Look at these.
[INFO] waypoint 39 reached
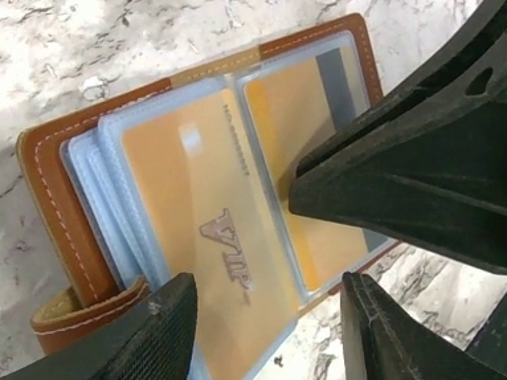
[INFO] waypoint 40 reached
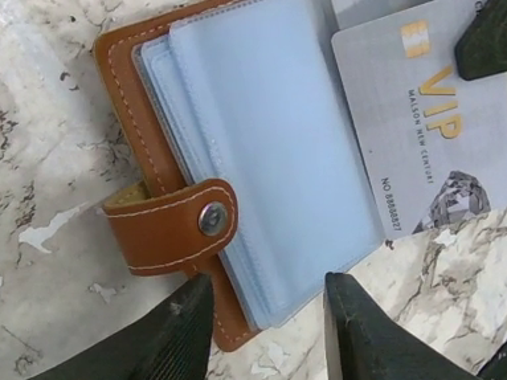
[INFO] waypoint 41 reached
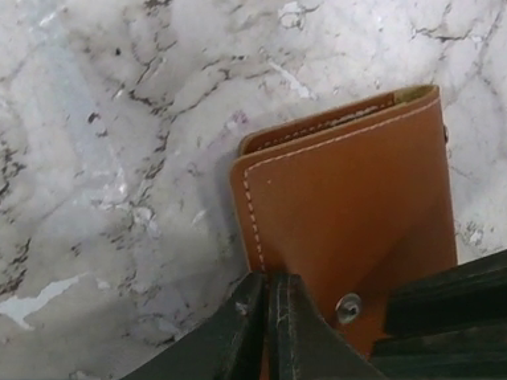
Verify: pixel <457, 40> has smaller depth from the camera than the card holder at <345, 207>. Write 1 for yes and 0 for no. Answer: 0
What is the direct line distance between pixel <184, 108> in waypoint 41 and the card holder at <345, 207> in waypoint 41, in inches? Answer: 2.1in
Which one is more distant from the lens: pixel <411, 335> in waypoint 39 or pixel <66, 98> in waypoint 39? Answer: pixel <66, 98> in waypoint 39
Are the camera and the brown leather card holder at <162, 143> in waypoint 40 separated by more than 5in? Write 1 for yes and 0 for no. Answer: 1
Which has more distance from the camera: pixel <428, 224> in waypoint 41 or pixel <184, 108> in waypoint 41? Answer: pixel <428, 224> in waypoint 41
